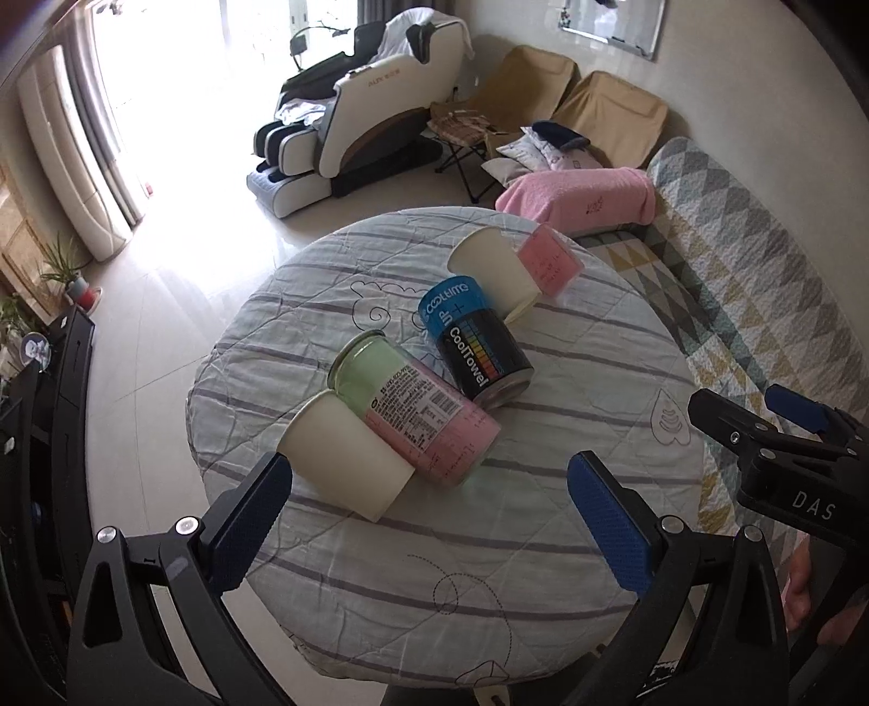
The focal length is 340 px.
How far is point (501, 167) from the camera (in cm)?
122.2
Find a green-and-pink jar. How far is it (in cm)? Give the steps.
Pixel: (418, 416)
Endpoints: (384, 440), (436, 375)
Size in pixels = √((436 - 384)² + (440 - 375)²) = 83 px
Actual size ≈ 6.2 cm
Depth = focal length × actual size / size in pixels = 340 × 6.2 / 83 = 25.4 cm
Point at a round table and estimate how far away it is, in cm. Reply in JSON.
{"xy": [542, 571], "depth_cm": 22.6}
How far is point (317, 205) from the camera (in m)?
1.644
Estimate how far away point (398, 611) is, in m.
0.207
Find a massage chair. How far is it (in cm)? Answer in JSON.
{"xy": [358, 109], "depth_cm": 124.4}
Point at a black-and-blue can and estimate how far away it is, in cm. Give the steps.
Pixel: (474, 340)
Endpoints: (444, 361), (504, 322)
Size in pixels = √((504 - 444)² + (361 - 322)²) = 72 px
Actual size ≈ 6.2 cm
Depth = focal length × actual size / size in pixels = 340 × 6.2 / 72 = 29.3 cm
